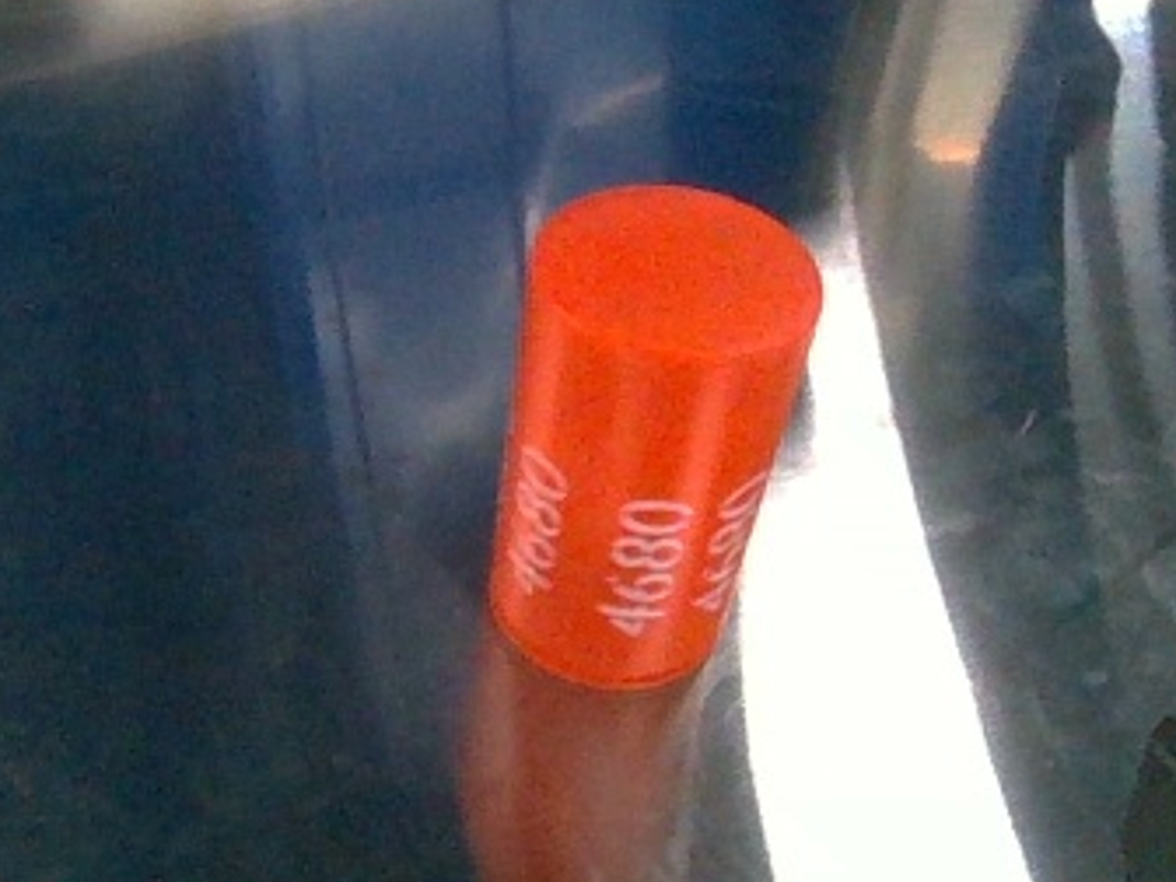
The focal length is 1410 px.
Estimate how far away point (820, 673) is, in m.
0.282
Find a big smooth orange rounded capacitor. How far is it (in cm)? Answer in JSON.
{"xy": [673, 299], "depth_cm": 22.8}
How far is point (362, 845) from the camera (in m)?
0.248
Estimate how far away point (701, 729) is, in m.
0.269
